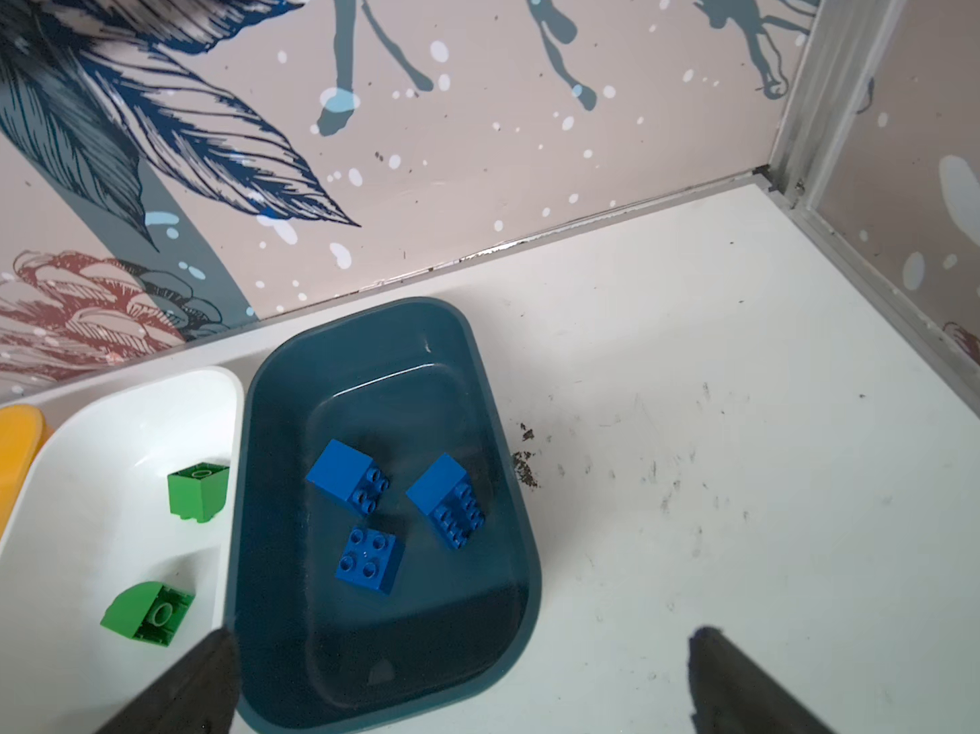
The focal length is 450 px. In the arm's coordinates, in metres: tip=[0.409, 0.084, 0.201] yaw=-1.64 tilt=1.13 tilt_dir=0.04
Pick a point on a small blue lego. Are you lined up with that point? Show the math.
Small blue lego: at (347, 475)
Spot straight below the gripper: (539, 715)
Offset right in the image ≈ -0.110 m
Offset up in the image ≈ 0.127 m
Image right, in the arm's axes = (cos(yaw), sin(yaw)) = (cos(-1.64), sin(-1.64)) = (-0.069, -0.998)
Image up, in the arm's axes = (-sin(yaw), cos(yaw)) = (0.998, -0.069)
Move = offset right · image right + offset up · image up = -0.110 · (-0.069, -0.998) + 0.127 · (0.998, -0.069) = (0.134, 0.101) m
Target = tip + move = (0.409, 0.084) + (0.134, 0.101) = (0.543, 0.185) m
Distance to move = √(0.134² + 0.101²) = 0.168 m
Lined up (within 0.02 m)? 0.168 ≥ 0.02, so no
